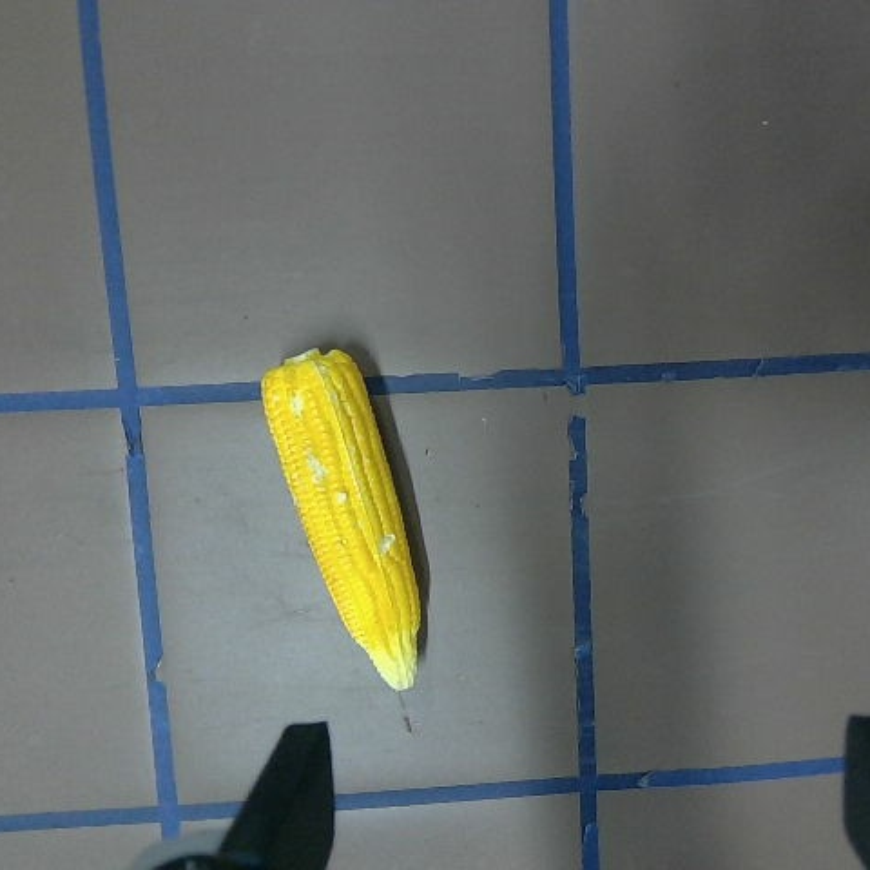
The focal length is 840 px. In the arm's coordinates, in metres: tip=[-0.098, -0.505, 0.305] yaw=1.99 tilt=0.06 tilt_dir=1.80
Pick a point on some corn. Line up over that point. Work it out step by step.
Corn: at (319, 415)
Spot straight below the gripper: (507, 476)
Offset right in the image ≈ -0.093 m
Offset up in the image ≈ 0.039 m
Image right, in the arm's axes = (cos(yaw), sin(yaw)) = (cos(1.99), sin(1.99)) = (-0.407, 0.913)
Image up, in the arm's axes = (-sin(yaw), cos(yaw)) = (-0.913, -0.407)
Move = offset right * image right + offset up * image up = -0.093 * (-0.407, 0.913) + 0.039 * (-0.913, -0.407) = (0.002, -0.101) m
New position = tip + move = (-0.098, -0.505) + (0.002, -0.101) = (-0.096, -0.606) m
Distance to move = sqrt(0.002^2 + (-0.101)^2) = 0.101 m
Already lined up (within 0.02 m)? 0.101 >= 0.02, so no
